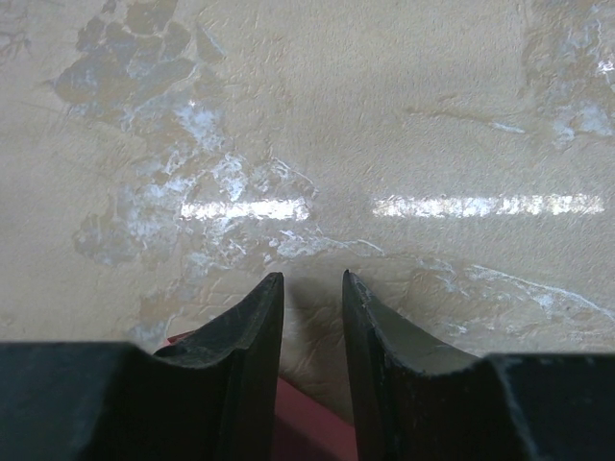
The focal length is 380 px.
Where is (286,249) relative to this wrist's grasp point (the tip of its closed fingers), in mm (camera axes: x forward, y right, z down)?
(11, -11, -12)

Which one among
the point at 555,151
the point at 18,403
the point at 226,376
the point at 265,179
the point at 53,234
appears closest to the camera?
the point at 18,403

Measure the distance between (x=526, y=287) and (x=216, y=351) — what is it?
115 millimetres

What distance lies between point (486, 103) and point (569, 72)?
0.030 m

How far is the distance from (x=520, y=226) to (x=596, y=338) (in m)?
0.046

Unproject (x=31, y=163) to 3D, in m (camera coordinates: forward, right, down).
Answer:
(0.199, -0.151, -0.039)

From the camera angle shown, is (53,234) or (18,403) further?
(53,234)

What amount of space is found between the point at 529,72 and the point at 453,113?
0.031m

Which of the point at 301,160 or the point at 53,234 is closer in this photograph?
the point at 301,160

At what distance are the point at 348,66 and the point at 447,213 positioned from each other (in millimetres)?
74

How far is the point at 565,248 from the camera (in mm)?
134

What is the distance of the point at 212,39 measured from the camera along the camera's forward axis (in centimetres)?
17.6

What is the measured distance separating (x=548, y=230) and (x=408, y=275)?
52mm

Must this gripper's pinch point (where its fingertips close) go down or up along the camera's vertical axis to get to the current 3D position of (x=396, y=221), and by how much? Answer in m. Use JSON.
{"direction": "up", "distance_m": 0.024}

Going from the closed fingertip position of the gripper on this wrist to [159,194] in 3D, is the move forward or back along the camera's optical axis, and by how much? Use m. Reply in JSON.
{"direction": "forward", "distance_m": 0.028}

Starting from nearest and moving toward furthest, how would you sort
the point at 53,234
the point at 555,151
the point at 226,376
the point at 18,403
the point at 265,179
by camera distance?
the point at 18,403 < the point at 226,376 < the point at 555,151 < the point at 265,179 < the point at 53,234

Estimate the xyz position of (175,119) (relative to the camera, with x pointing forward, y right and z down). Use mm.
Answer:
(178, -66, -55)

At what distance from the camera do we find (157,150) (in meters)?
0.180

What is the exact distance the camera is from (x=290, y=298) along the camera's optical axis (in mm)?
158

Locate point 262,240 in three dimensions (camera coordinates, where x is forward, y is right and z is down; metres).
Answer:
(0.163, -0.023, 0.002)

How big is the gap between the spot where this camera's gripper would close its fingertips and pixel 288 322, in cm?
2.2

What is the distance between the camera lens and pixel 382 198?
0.152m

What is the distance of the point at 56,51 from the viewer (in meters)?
0.200

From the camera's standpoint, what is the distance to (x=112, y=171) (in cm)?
18.5

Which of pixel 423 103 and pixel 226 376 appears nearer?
pixel 226 376

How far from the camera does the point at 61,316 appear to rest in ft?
0.615

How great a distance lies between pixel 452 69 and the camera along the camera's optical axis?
0.486ft
